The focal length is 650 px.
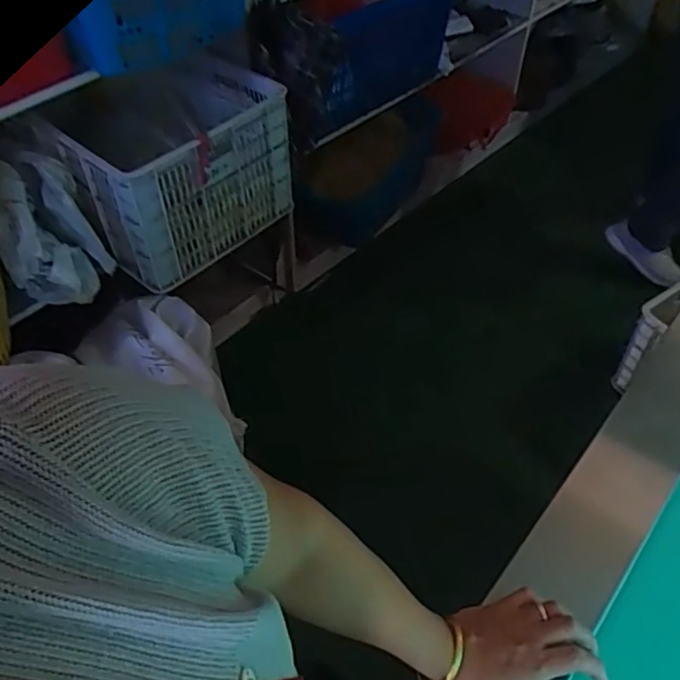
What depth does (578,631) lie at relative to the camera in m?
0.57

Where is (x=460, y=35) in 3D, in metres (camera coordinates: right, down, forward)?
(0.430, -1.085, 2.325)

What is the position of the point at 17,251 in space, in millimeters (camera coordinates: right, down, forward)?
(-628, -172, 1270)

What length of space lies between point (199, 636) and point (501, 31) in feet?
8.96

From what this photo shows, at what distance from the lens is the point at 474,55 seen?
243.4cm

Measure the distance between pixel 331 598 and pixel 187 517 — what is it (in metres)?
0.27

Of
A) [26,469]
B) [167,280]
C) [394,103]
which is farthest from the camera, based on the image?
[394,103]

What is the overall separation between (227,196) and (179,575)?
1.25m

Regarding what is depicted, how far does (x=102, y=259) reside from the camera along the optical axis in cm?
141.3

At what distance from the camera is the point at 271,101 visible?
4.600 feet

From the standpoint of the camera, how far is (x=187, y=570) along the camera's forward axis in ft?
0.80

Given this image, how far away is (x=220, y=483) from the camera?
0.906 feet

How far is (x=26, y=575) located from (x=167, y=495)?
57mm

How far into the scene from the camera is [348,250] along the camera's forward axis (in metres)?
2.20

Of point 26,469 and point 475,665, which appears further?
point 475,665

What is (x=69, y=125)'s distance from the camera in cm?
146.3

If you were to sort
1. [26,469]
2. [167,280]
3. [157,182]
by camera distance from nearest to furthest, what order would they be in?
[26,469] → [157,182] → [167,280]

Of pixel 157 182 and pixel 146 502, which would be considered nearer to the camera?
pixel 146 502

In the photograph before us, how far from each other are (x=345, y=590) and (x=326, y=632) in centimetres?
5.5

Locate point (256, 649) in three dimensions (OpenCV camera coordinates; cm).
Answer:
(-3.4, 12.7, 26.7)

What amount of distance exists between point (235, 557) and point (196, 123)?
4.072 ft

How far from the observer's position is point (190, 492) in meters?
0.26

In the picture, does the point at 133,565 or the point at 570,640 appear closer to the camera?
the point at 133,565
